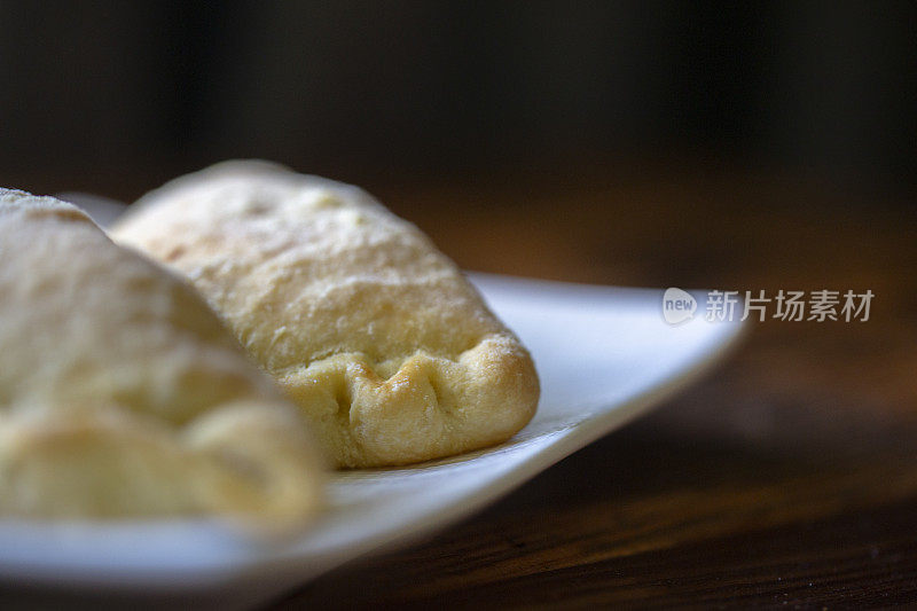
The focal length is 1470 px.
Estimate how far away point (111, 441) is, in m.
0.225
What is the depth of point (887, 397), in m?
0.359
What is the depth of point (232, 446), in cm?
22.6
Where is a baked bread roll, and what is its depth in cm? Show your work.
Pixel: (343, 310)
Edges: (164, 186), (511, 433)
Span in pixels = sqrt((511 - 164)^2 + (433 - 186)^2) = 426 px
Real span: about 8.5 cm
Depth = focal length * real span / span in pixels = 1470 * 8.5 / 426 = 29.3 cm
